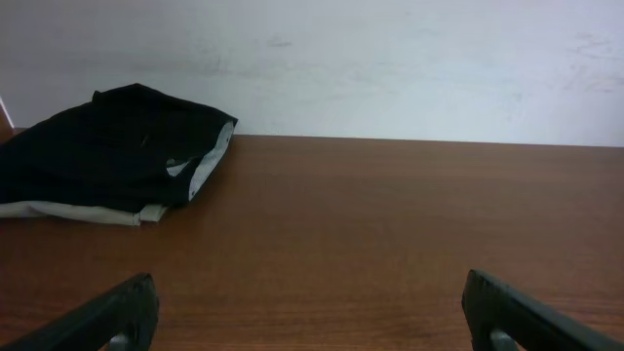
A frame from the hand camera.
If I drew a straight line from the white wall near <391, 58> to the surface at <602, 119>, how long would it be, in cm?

45.2 cm.

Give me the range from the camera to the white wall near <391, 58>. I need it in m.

0.568 m.

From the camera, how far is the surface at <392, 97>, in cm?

60.2 cm.

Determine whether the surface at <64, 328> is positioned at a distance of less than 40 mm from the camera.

Nope.

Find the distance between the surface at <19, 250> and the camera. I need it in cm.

33.9 cm.

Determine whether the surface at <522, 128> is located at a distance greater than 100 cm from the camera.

Nope.

